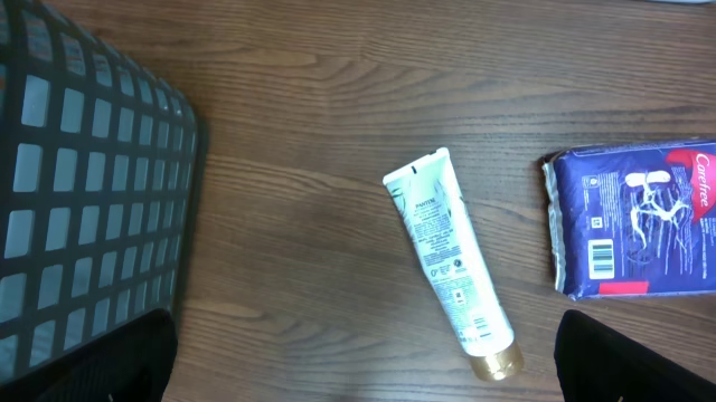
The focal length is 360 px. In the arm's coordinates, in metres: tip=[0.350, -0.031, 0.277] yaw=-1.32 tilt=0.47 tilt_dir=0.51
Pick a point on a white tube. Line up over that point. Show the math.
White tube: at (421, 184)
Where the gripper would land: (392, 234)
Error right in the picture ≈ 0.027 m
Error up in the picture ≈ 0.051 m
Picture right, in the arm's axes = (cos(yaw), sin(yaw)) = (cos(-1.32), sin(-1.32)) = (0.248, -0.969)
Picture up, in the arm's axes = (-sin(yaw), cos(yaw)) = (0.969, 0.248)
Move = error right × picture right + error up × picture up = 0.027 × (0.248, -0.969) + 0.051 × (0.969, 0.248) = (0.056, -0.014) m
Goal = tip + move = (0.350, -0.031) + (0.056, -0.014) = (0.406, -0.045) m
Length of the move = √(0.056² + (-0.014)²) = 0.058 m
Lined up already (within 0.02 m)? 0.058 ≥ 0.02, so no
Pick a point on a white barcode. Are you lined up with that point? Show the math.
White barcode: at (600, 246)
Where the gripper would land: (392, 234)
Error right in the picture ≈ 0.173 m
Error up in the picture ≈ 0.000 m
Picture right, in the arm's axes = (cos(yaw), sin(yaw)) = (cos(-1.32), sin(-1.32)) = (0.248, -0.969)
Picture up, in the arm's axes = (-sin(yaw), cos(yaw)) = (0.969, 0.248)
Move = error right × picture right + error up × picture up = 0.173 × (0.248, -0.969) + 0.000 × (0.969, 0.248) = (0.043, -0.168) m
Goal = tip + move = (0.350, -0.031) + (0.043, -0.168) = (0.393, -0.199) m
Length of the move = √(0.043² + (-0.168)²) = 0.173 m
Lined up (within 0.02 m)? 0.173 ≥ 0.02, so no
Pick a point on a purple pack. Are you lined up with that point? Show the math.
Purple pack: at (632, 191)
Where the gripper would land: (392, 234)
Error right in the picture ≈ 0.195 m
Error up in the picture ≈ 0.045 m
Picture right, in the arm's axes = (cos(yaw), sin(yaw)) = (cos(-1.32), sin(-1.32)) = (0.248, -0.969)
Picture up, in the arm's axes = (-sin(yaw), cos(yaw)) = (0.969, 0.248)
Move = error right × picture right + error up × picture up = 0.195 × (0.248, -0.969) + 0.045 × (0.969, 0.248) = (0.092, -0.178) m
Goal = tip + move = (0.350, -0.031) + (0.092, -0.178) = (0.442, -0.209) m
Length of the move = √(0.092² + (-0.178)²) = 0.200 m
Lined up (within 0.02 m)? 0.200 ≥ 0.02, so no
